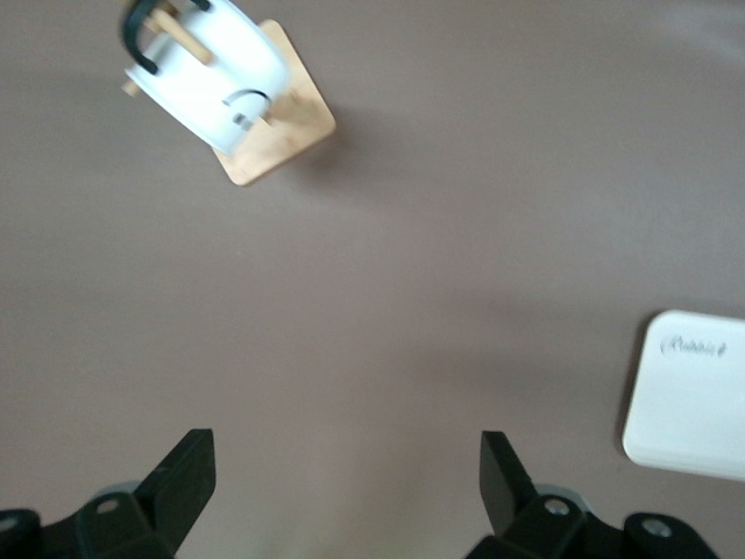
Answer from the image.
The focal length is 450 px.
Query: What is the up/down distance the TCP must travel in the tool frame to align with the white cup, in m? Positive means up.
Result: +0.18
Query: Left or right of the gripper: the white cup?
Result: left
